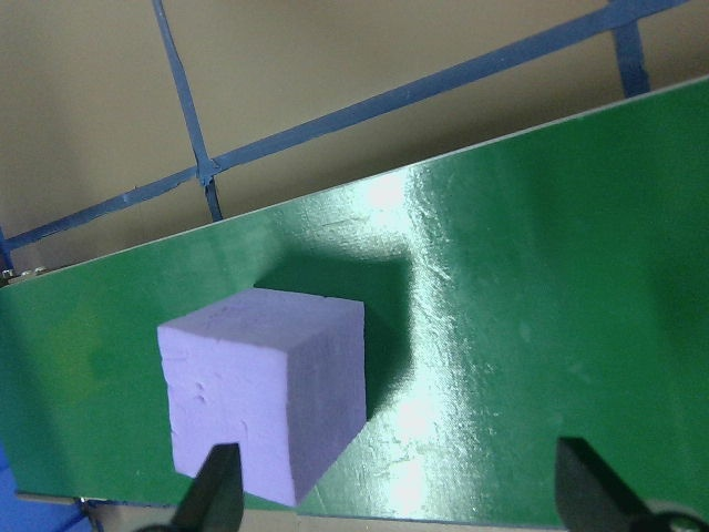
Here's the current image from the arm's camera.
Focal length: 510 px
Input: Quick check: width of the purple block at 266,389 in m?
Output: 0.080 metres.
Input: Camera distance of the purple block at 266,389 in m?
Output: 0.177 metres.
